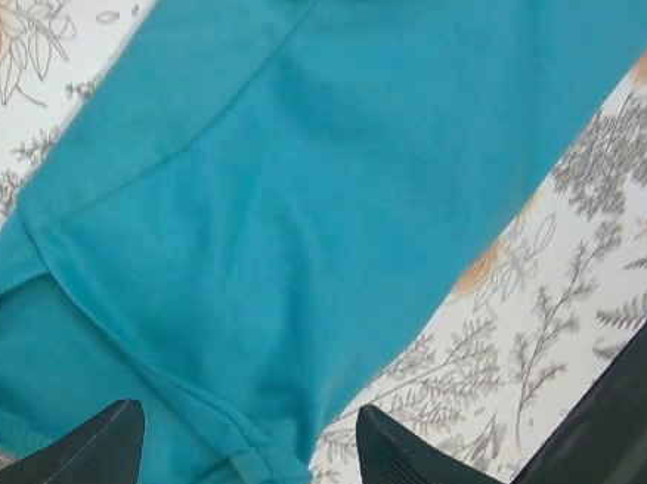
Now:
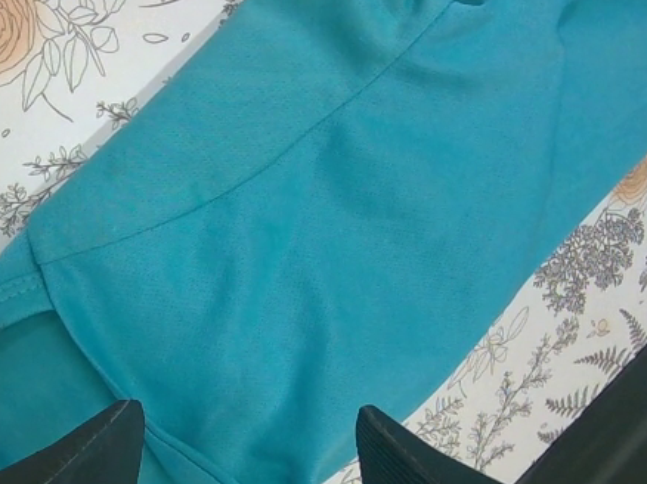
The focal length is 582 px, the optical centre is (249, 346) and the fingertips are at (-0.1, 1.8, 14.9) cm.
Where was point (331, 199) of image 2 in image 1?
[294, 133]
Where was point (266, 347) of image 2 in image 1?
[253, 283]
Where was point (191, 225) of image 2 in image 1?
[161, 178]
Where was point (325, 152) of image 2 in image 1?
[280, 88]
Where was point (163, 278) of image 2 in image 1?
[143, 231]
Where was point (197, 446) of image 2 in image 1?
[200, 384]
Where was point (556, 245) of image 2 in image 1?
[570, 145]
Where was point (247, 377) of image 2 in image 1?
[239, 313]
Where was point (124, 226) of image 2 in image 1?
[100, 188]
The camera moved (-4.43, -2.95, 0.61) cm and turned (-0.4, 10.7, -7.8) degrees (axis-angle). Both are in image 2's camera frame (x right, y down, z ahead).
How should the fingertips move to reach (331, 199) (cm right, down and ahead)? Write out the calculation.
Match in image 1: (294, 133)
Lens distortion: small
Without the rotation = (294, 133) rotated by (0.4, -10.7, 7.8) degrees = (214, 129)
Parallax in x = 214 - 331 = -117 px
Pixels from centre = 214 - 249 = -35 px
Depth = (focal length * move right - pixels from centre * move ahead) / parallax = (582 * (-4.43) - (-35) * 0.61) / (-117) = (-2578.26 - (-21.35)) / (-117) = -2556.91 / (-117) = 21.9 cm
Right of the camera = (x - centre x) * depth / focal length = (331 - 249) * 21.9 / 582 = 3.1 cm
Down from the camera = (y - centre y) * depth / focal length = (199 - 346) * 21.9 / 582 = -5.5 cm
From the fingertips = (right, down, depth) - fingertips = (3.1, -5.5, 21.9) - (-0.1, 1.8, 14.9) = (3.2, -7.3, 7.0) cm
Between the fingers? no
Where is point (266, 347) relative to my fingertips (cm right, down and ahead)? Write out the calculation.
Match in image 1: (253, 283)
Lens distortion: small
Without the rotation = (253, 283) rotated by (0.4, -10.7, 7.8) degrees = (152, 272)
Parallax in x = 152 - 266 = -114 px
Pixels from centre = 152 - 249 = -97 px
Depth = (focal length * move right - pixels from centre * move ahead) / parallax = (582 * (-4.43) - (-97) * 0.61) / (-114) = (-2578.26 - (-59.17)) / (-114) = -2519.09 / (-114) = 22.1 cm
Right of the camera = (x - centre x) * depth / focal length = (266 - 249) * 22.1 / 582 = 0.6 cm
Down from the camera = (y - centre y) * depth / focal length = (347 - 346) * 22.1 / 582 = 0.0 cm
From the fingertips = (right, down, depth) - fingertips = (0.6, 0.0, 22.1) - (-0.1, 1.8, 14.9) = (0.7, -1.8, 7.2) cm
Between the fingers? no
